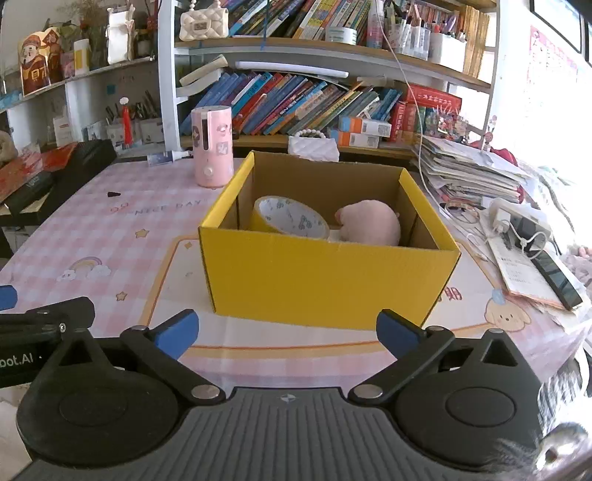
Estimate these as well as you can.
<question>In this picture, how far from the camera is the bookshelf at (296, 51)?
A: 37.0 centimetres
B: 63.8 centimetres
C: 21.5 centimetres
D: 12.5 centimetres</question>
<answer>B</answer>
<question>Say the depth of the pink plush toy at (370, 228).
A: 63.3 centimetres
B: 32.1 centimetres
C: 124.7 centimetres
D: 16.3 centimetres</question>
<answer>B</answer>
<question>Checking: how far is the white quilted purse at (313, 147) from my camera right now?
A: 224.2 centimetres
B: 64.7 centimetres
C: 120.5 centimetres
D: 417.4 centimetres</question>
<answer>B</answer>
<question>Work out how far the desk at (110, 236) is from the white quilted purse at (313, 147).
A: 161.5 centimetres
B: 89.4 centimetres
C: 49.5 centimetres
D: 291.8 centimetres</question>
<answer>C</answer>
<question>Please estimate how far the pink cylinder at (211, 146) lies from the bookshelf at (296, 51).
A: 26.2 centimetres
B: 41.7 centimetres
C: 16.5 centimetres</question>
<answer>B</answer>
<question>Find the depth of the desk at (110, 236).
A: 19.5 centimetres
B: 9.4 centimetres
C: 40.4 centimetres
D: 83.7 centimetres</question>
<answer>C</answer>
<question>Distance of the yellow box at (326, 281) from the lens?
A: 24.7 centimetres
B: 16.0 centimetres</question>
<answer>A</answer>
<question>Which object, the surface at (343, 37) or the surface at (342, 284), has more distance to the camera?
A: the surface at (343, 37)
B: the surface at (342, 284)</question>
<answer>A</answer>
